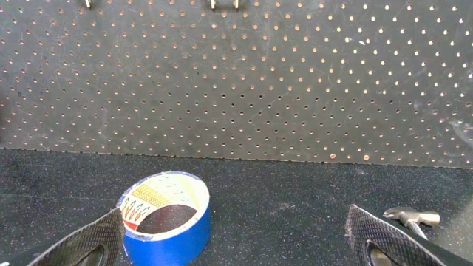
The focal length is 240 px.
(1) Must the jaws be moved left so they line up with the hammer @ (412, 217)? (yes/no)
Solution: No
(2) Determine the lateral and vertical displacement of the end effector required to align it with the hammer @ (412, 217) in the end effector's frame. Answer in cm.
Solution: Move the gripper 19.3 cm to the right and 13.2 cm down.
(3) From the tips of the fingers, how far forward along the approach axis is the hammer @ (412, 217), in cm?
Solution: It's 12.1 cm.
